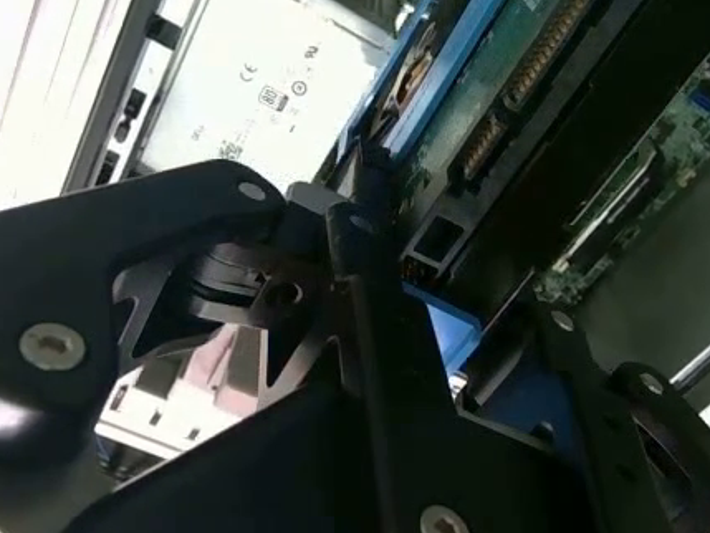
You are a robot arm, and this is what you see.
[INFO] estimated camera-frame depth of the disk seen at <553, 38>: 10.6 cm
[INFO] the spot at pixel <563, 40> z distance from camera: 10.6 cm
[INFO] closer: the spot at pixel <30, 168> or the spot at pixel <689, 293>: The spot at pixel <689, 293>
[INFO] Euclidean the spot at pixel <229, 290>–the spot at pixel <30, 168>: 45.5 cm
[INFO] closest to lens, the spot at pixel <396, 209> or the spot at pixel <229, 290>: The spot at pixel <229, 290>
